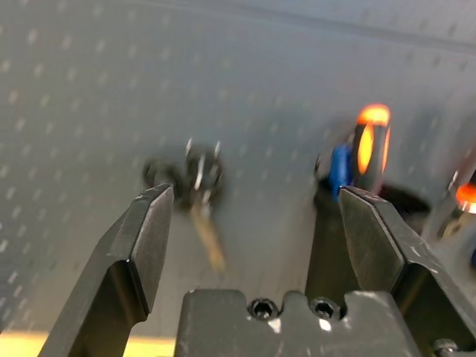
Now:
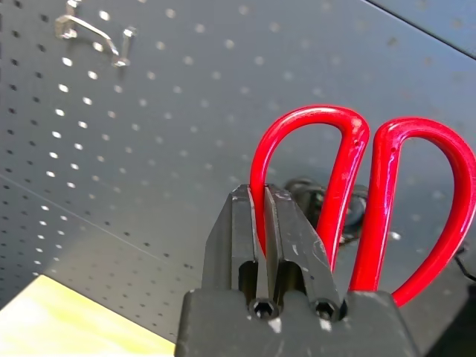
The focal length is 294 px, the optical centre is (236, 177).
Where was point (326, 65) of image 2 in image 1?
[124, 56]
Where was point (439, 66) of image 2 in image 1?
[212, 23]
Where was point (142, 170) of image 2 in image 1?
[31, 204]
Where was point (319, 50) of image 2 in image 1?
[111, 46]
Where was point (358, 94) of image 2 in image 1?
[164, 70]
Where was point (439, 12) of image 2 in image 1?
out of view
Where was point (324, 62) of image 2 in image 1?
[121, 55]
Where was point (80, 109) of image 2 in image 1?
out of view
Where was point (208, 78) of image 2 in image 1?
[37, 104]
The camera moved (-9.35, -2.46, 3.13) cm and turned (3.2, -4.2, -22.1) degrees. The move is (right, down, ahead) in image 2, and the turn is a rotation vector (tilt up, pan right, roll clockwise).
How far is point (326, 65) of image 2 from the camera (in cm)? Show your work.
In image 1: (124, 56)
Lens distortion: small
With the camera's turn undone = (124, 56) rotated by (-3.2, 4.2, 22.1) degrees = (198, 49)
Disparity in x = 198 - 326 = -128 px
Pixels from centre = 198 - 236 = -38 px
Depth = (focal length * move right - pixels from centre * move ahead) / disparity = (294 * (-9.35) - (-38) * 3.13) / (-128) = (-2748.9 - (-118.94)) / (-128) = -2629.96 / (-128) = 20.5 cm
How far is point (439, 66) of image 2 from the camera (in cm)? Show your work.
In image 1: (212, 23)
Lens distortion: small
With the camera's turn undone = (212, 23) rotated by (-3.2, 4.2, 22.1) degrees = (289, 49)
Disparity in x = 289 - 439 = -150 px
Pixels from centre = 289 - 236 = 53 px
Depth = (focal length * move right - pixels from centre * move ahead) / disparity = (294 * (-9.35) - 53 * 3.13) / (-150) = (-2748.9 - 165.89) / (-150) = -2914.79 / (-150) = 19.4 cm
